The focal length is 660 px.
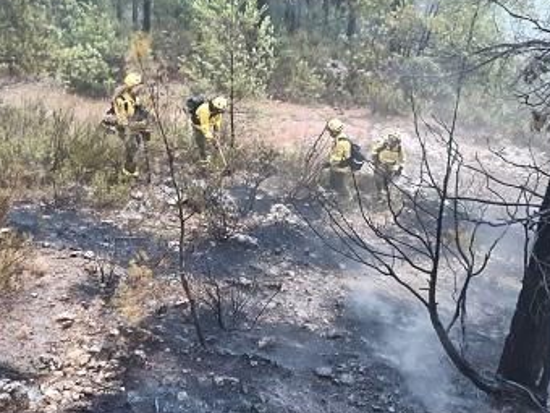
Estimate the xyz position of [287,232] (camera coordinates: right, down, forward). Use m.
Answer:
(0.16, 0.34, 8.86)

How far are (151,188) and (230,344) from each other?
4.22 meters

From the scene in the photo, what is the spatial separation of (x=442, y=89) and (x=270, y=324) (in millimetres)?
13095

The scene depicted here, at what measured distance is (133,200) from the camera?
930cm

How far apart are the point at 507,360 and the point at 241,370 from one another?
2.20m

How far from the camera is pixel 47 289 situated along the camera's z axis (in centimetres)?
651

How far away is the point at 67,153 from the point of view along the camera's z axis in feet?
32.5

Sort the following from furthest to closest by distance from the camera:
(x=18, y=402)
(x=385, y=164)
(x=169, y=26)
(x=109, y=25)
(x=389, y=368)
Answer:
(x=169, y=26) > (x=109, y=25) > (x=385, y=164) > (x=389, y=368) > (x=18, y=402)

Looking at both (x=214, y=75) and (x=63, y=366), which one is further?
(x=214, y=75)

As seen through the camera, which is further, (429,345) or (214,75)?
(214,75)

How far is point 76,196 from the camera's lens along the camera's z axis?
9099mm

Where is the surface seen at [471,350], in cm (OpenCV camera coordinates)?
(203, 149, 691)

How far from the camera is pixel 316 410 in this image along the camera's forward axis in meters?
5.29

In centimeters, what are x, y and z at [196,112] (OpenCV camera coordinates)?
(-122, -146, 1008)

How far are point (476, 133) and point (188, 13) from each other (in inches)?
340

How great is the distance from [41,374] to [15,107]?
29.0 feet

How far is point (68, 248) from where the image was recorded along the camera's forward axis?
7.56 m

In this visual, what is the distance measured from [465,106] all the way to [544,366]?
13888 mm

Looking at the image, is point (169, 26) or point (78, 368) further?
point (169, 26)

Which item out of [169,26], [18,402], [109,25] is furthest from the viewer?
[169,26]

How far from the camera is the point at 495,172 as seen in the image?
13.2 m

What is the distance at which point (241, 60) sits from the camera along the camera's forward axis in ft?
35.6

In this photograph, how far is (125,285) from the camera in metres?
6.61
